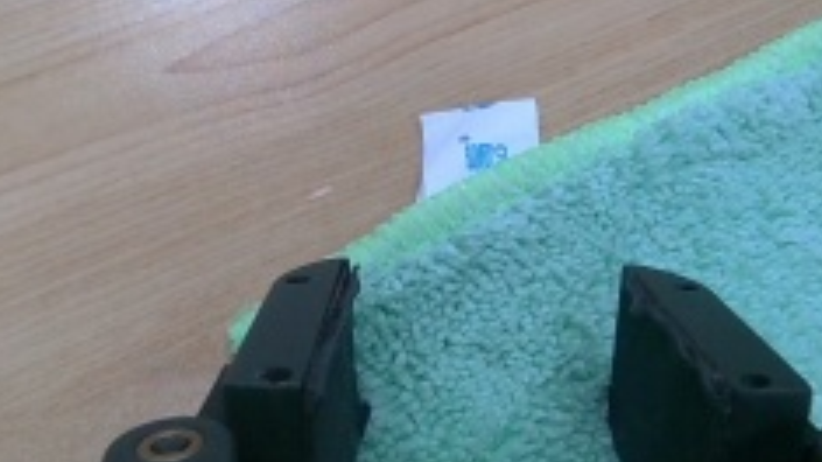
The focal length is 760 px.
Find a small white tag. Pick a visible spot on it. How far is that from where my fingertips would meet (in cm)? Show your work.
Where the fingertips would meet: at (470, 306), depth ~ 10.8 cm
Small white tag: at (477, 138), depth ~ 13.3 cm
Forward = object depth - fingertip depth = 13.3 - 10.8 = 2.5 cm
Right of the fingertips ~ 0.2 cm
Down from the fingertips ~ -3.1 cm
Distance = sqrt(forward**2 + right**2 + down**2) = sqrt(2.5**2 + 0.2**2 + (-3.1)**2) = 4.0 cm
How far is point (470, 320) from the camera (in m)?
0.10
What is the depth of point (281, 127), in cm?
13.2
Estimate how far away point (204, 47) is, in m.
0.14
